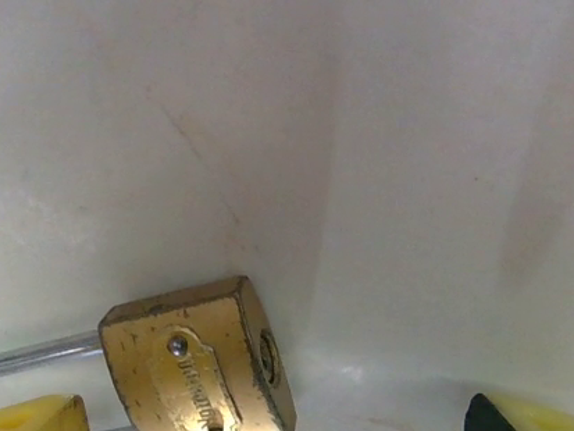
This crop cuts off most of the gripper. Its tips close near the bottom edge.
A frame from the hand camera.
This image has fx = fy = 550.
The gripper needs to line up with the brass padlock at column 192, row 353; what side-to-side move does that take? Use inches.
0.6 inches left
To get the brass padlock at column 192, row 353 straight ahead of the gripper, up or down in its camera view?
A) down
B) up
B
